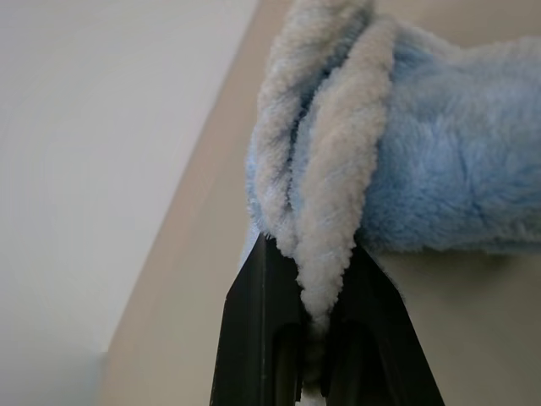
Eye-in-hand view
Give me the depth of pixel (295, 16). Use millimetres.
69 millimetres
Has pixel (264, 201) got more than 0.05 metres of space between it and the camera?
Yes
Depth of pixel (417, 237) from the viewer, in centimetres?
6.7 centimetres
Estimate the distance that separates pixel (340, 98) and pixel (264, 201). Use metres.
0.025 metres
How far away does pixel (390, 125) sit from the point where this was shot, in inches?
2.6 inches
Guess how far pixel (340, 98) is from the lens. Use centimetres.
6.1 centimetres
